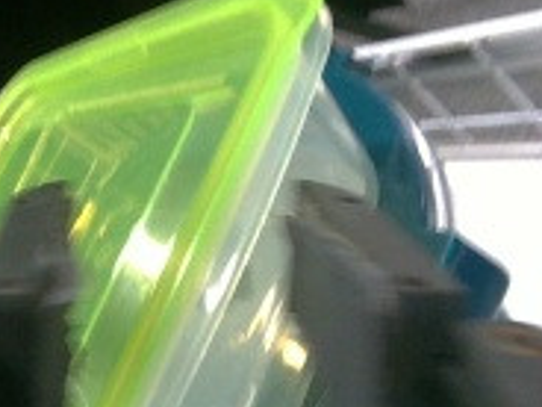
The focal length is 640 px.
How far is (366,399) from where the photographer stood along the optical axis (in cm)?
8.5

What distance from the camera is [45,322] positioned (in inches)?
2.87

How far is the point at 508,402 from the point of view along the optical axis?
0.238 ft

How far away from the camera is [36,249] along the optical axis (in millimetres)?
82

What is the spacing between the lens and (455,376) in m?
0.08

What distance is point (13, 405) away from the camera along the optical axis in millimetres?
74

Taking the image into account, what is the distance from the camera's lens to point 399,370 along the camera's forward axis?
83 millimetres

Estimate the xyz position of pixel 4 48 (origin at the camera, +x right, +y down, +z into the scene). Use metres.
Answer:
(-0.512, -0.302, 1.162)

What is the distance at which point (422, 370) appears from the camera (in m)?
0.09

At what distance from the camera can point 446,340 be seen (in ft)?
0.28
